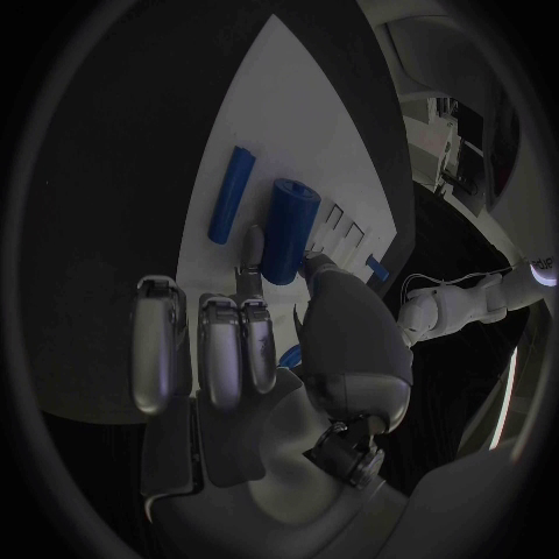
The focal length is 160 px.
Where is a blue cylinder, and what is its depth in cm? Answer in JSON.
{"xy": [294, 206], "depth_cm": 9.0}
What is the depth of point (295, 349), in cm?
30.4
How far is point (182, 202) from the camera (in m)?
0.084
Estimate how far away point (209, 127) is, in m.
0.069
